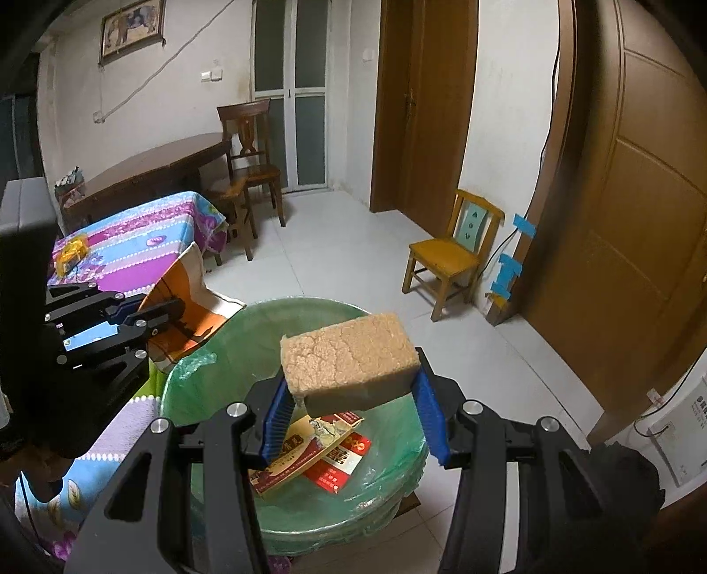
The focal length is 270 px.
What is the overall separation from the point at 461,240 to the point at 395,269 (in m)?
0.41

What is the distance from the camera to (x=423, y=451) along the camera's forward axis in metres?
0.16

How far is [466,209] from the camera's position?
1.11 metres

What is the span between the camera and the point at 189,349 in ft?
0.52

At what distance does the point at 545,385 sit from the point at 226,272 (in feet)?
5.60

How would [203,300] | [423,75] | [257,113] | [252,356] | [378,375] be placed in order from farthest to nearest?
[257,113] > [423,75] > [252,356] > [203,300] > [378,375]

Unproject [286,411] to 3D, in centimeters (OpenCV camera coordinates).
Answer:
(-2.6, 4.4, 9.2)

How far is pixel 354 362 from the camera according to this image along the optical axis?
0.328 feet

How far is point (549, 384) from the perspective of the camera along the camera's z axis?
0.90m

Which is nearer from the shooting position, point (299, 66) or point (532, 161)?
point (532, 161)

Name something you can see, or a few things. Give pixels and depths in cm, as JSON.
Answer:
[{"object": "small wooden chair", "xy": [451, 261], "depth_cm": 108.6}, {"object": "printed carton", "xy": [309, 442], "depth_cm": 23.7}, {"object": "green-lined trash bin", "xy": [212, 367], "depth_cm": 23.2}, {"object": "red packet", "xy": [340, 464], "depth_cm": 24.0}]

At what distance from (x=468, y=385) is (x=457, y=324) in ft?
1.03

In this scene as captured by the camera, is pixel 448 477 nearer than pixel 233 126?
Yes

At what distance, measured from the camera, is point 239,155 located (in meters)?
1.71

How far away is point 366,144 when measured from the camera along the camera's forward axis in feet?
6.00

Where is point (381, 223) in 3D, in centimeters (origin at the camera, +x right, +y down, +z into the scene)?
(17.5, -49.7, 188.6)

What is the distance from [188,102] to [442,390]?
234.6cm

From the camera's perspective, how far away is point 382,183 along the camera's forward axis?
1886 millimetres
